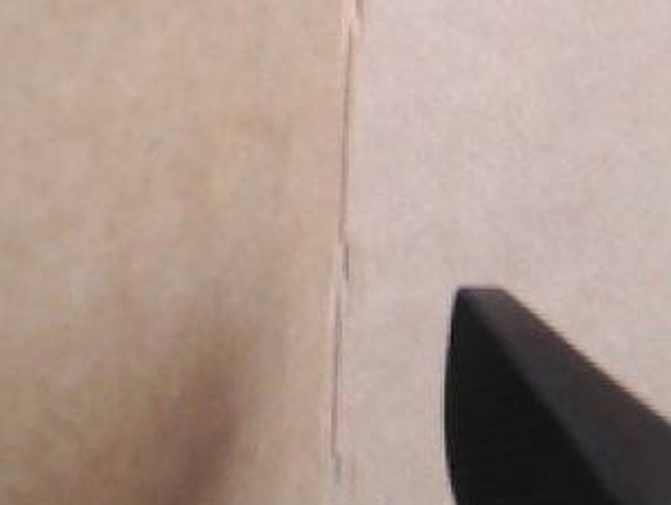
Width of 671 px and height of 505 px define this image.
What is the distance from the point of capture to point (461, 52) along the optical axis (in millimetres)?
185

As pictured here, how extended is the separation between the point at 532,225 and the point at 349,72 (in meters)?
0.052

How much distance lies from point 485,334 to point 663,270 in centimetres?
12.9

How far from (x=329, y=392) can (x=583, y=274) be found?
0.193 feet

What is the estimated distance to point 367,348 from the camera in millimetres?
189

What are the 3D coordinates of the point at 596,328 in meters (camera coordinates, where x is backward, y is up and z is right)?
(-0.220, -0.013, 0.049)

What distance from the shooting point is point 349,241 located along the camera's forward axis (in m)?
0.181

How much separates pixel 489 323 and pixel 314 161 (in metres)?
0.060

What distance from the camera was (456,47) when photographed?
18.5 cm

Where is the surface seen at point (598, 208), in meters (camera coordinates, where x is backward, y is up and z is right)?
(-0.213, 0.009, 0.048)

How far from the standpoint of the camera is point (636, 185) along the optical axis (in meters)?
0.218

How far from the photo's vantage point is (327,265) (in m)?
0.176

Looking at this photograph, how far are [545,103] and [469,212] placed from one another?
2.4 centimetres

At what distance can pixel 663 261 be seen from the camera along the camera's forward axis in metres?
0.227

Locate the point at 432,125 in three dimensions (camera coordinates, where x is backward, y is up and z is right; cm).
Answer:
(-18.6, 2.1, 1.6)

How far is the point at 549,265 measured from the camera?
0.686 feet

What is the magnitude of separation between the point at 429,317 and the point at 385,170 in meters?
0.029

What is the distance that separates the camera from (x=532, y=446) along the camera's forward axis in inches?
3.93
